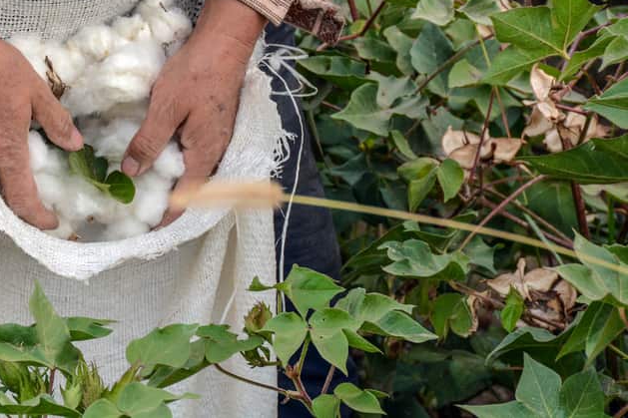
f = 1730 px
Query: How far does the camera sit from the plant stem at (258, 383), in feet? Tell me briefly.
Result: 4.2 feet or so.
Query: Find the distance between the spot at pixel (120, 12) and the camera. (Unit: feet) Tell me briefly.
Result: The depth is 5.1 feet.
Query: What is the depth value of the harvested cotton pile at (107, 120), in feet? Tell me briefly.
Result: 5.1 feet from the camera.
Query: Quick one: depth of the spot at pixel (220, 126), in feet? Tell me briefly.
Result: It's about 5.0 feet away.
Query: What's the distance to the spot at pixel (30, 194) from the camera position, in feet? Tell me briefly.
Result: Around 4.9 feet.
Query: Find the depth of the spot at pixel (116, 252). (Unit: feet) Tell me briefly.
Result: 4.9 feet, roughly.
